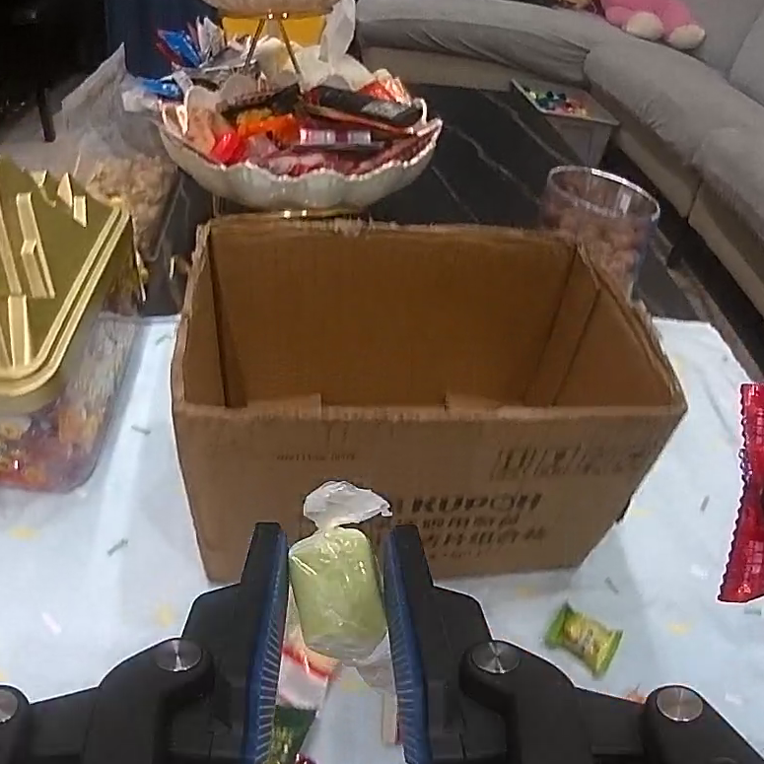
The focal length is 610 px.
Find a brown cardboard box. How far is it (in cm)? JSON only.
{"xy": [470, 375], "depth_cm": 42.1}
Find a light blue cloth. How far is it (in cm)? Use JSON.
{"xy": [33, 592], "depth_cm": 32.2}
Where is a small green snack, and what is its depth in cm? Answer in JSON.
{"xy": [586, 638], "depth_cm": 30.9}
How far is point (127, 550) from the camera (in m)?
0.349
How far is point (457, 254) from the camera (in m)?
0.352
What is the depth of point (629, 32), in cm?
175.5
